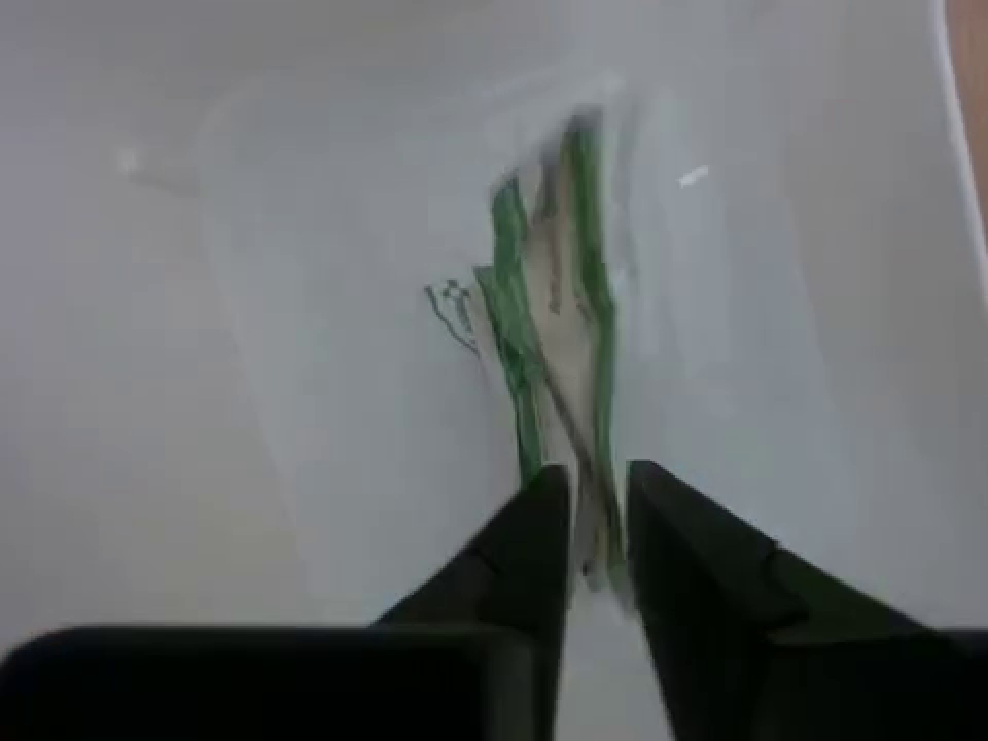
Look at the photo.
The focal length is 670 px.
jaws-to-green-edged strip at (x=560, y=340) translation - 0.00 m left, 0.01 m up, 0.04 m forward
